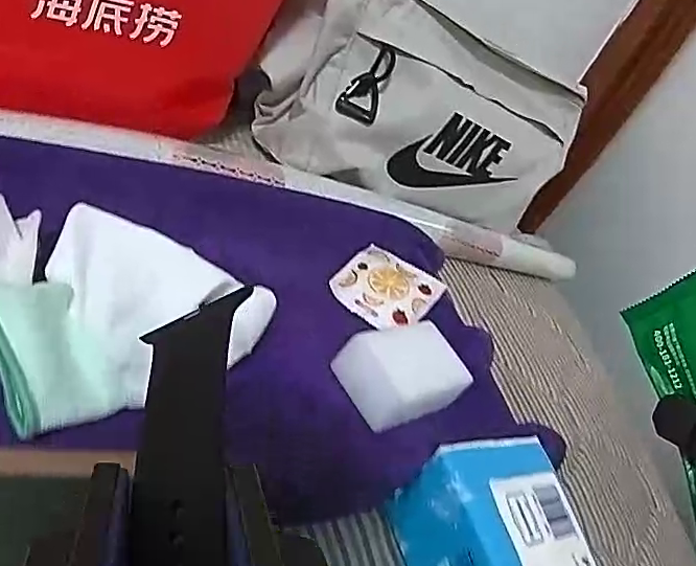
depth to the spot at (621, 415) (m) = 0.59
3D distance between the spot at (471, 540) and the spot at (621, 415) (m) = 0.38
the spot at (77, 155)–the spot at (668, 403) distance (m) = 0.33
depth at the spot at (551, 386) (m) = 0.54
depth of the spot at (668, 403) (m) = 0.24
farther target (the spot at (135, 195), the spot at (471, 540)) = spot at (135, 195)
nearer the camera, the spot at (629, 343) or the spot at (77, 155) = spot at (77, 155)
